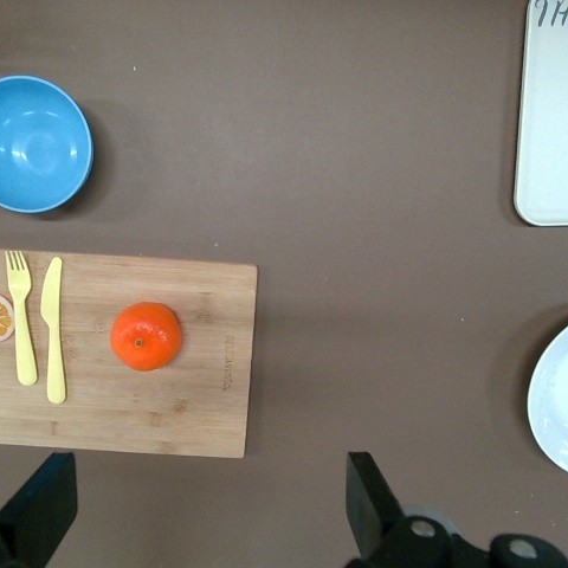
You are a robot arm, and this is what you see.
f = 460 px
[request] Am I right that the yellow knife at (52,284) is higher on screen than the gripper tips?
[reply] yes
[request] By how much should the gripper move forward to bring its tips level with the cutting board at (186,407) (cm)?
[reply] 38.1 cm
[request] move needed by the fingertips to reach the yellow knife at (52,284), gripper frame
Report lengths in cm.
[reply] 20.8 cm left / 3.5 cm up / 36.6 cm forward
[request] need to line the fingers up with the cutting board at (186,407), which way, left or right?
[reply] left
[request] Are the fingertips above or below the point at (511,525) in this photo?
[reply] above
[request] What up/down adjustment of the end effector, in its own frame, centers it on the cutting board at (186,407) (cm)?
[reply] 11.5 cm down
